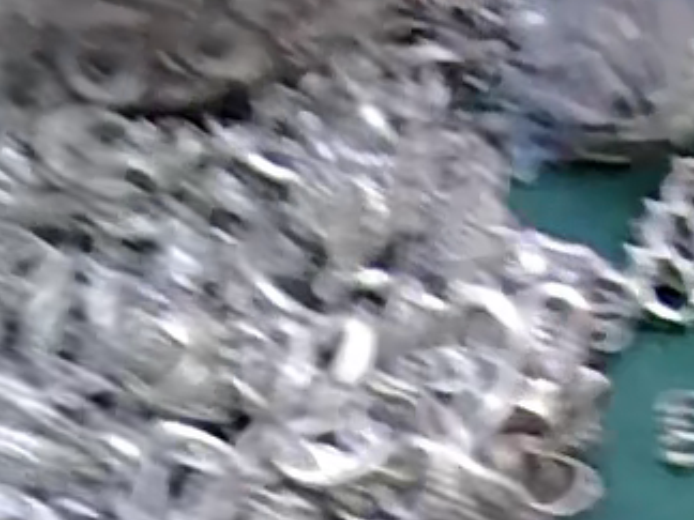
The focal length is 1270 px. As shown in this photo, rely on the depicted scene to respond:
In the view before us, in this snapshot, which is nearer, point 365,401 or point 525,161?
point 365,401

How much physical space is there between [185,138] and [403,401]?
0.13 metres

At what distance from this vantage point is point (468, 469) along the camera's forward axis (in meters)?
0.34

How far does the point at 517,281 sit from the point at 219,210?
0.10m

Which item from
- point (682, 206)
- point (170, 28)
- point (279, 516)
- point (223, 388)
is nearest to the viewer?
point (279, 516)

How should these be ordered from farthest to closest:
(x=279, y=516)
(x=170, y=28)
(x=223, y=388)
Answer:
(x=170, y=28), (x=223, y=388), (x=279, y=516)

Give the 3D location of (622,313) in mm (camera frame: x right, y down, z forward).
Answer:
(96, 19, 441)

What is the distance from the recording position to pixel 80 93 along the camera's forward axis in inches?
17.10

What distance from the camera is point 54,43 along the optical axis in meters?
0.42

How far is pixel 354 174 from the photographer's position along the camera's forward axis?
0.40 m

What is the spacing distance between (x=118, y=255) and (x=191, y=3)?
85 mm

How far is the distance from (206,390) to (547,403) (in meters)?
0.10

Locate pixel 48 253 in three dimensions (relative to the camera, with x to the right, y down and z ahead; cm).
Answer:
(-9.5, -0.2, 41.2)

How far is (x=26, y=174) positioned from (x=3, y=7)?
57 millimetres

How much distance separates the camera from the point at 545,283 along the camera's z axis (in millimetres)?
400

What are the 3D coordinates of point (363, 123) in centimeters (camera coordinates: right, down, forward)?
(0.5, -4.5, 41.2)

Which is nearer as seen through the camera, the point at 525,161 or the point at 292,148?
the point at 292,148

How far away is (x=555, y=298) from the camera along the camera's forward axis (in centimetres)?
40.0

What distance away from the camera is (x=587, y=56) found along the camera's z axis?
0.53m

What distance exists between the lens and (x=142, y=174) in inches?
16.13

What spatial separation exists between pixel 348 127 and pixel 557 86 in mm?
142

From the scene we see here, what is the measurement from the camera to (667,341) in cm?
44.6

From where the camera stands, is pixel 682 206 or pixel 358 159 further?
pixel 682 206
